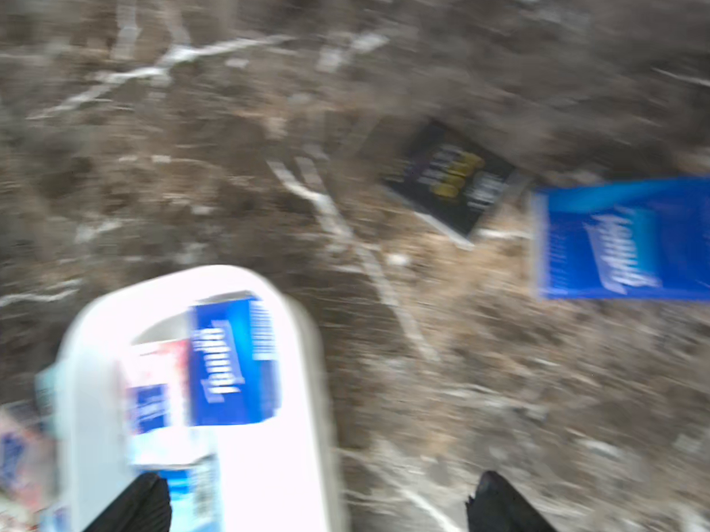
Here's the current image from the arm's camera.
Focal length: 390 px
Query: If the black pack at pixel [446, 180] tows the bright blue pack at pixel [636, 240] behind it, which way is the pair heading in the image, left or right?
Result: Left.
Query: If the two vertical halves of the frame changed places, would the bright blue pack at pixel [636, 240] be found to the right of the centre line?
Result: No.
